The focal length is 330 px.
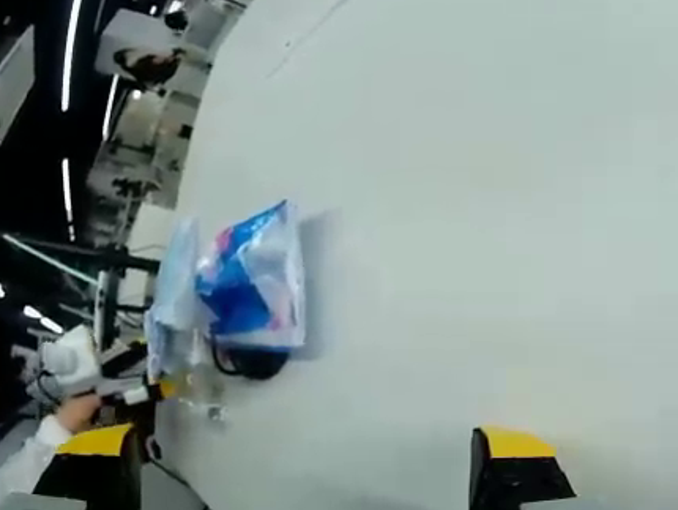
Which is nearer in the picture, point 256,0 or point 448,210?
point 448,210

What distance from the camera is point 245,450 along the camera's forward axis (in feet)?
0.847

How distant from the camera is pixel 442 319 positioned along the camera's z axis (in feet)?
0.490

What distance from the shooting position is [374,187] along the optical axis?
0.207m

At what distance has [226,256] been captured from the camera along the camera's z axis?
0.942 feet

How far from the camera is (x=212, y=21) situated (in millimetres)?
2218

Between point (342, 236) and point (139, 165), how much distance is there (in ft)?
17.607

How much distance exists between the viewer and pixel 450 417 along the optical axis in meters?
0.131

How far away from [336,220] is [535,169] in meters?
0.137

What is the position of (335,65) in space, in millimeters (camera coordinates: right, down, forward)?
(1, -180, 281)

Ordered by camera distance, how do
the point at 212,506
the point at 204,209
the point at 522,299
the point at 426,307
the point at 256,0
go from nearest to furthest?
1. the point at 522,299
2. the point at 426,307
3. the point at 212,506
4. the point at 204,209
5. the point at 256,0

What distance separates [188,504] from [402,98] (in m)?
0.503

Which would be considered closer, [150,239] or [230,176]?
[230,176]

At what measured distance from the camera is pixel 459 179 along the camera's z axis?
0.158 metres

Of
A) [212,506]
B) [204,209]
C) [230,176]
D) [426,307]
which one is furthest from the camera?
[204,209]

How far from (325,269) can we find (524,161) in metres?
0.144

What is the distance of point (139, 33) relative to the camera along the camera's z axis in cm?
356.9

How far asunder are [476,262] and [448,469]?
0.308 ft

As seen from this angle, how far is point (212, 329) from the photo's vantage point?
288 millimetres

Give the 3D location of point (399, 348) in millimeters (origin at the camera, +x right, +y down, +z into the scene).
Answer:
(32, 47, 164)

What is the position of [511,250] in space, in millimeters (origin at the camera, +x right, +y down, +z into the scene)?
(74, -3, 129)

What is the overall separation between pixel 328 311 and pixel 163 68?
12.280ft

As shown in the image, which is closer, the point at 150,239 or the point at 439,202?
the point at 439,202
